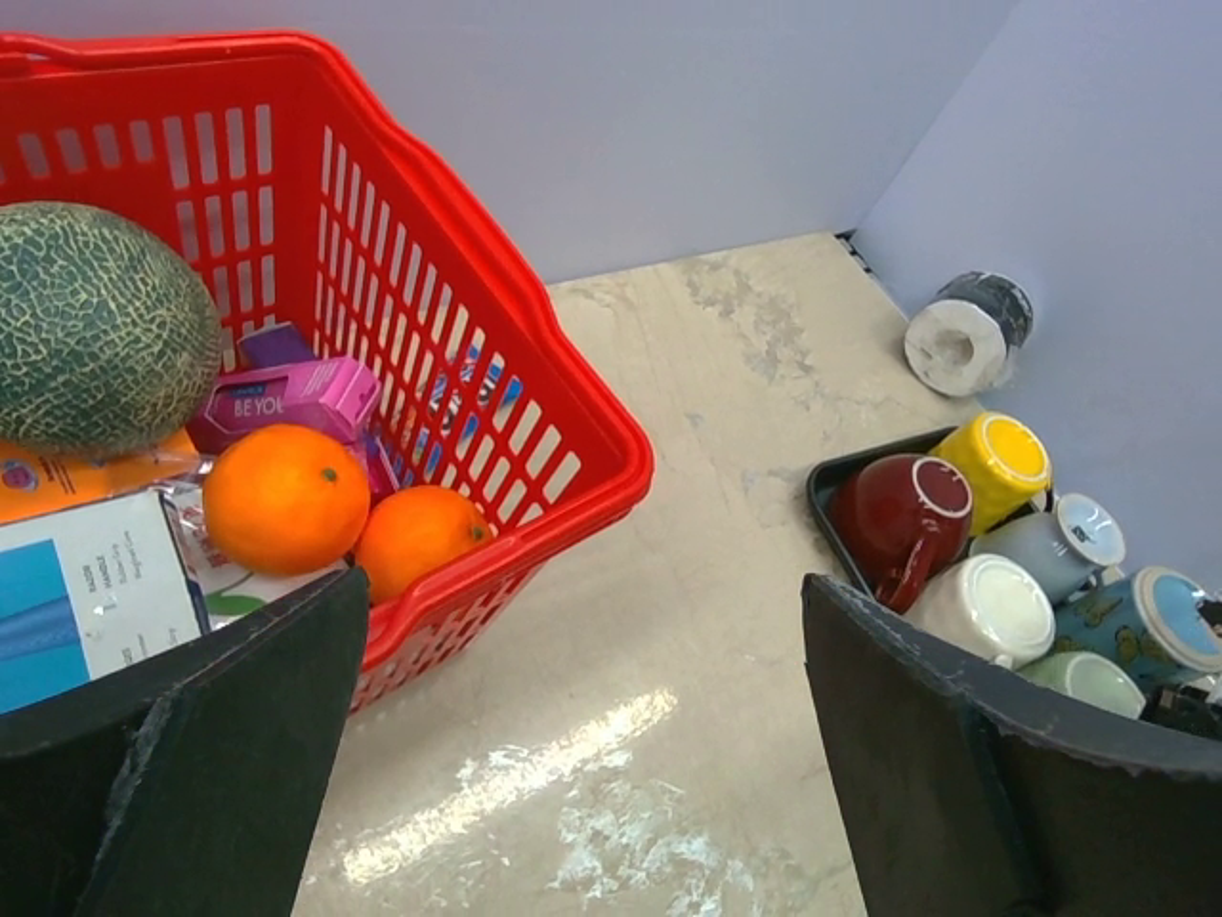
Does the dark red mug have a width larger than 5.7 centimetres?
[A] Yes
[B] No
A
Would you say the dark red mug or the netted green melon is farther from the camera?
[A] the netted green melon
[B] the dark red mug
B
